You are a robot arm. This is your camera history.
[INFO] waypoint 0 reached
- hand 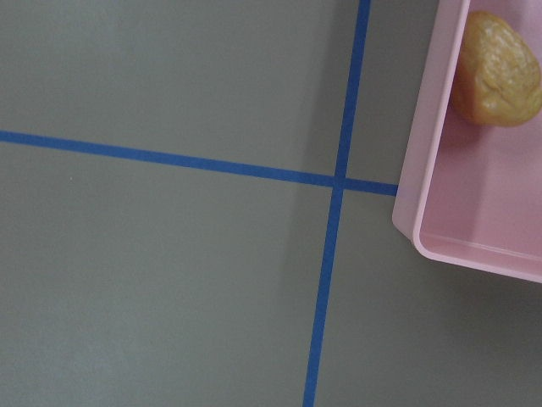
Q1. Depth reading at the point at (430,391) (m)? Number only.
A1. 0.353

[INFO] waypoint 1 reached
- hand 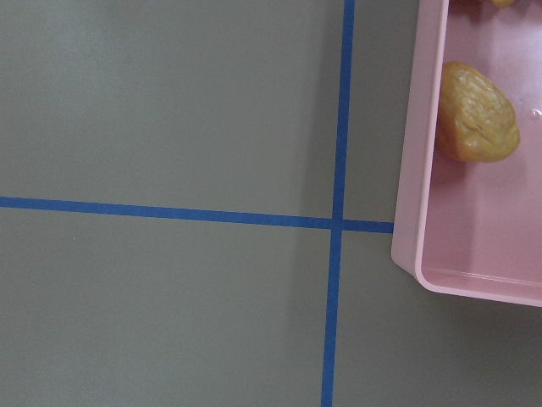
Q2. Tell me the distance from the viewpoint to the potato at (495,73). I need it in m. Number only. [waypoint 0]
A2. 0.288

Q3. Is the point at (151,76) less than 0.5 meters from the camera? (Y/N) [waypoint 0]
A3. Y

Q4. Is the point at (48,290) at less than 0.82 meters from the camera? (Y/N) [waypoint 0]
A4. Y

